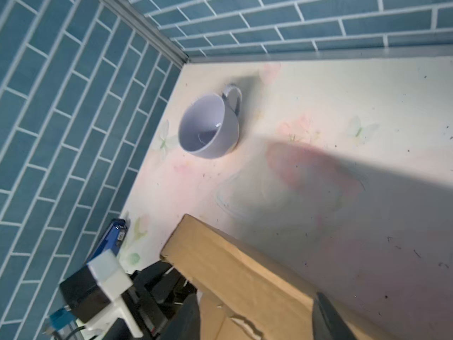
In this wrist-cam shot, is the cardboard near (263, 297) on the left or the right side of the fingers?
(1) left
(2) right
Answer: (2) right
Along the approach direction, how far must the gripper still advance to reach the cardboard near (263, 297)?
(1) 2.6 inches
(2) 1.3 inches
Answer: (1) 2.6 inches
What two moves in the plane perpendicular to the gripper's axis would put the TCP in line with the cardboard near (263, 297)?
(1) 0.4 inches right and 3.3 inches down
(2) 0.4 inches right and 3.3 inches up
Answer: (1) 0.4 inches right and 3.3 inches down
